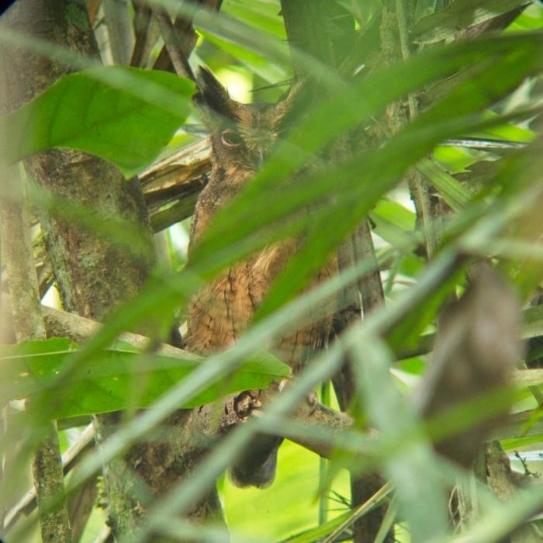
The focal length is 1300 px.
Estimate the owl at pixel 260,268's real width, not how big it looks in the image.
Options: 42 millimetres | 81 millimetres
81 millimetres
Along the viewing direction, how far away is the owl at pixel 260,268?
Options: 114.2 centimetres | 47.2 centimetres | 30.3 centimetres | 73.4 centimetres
73.4 centimetres
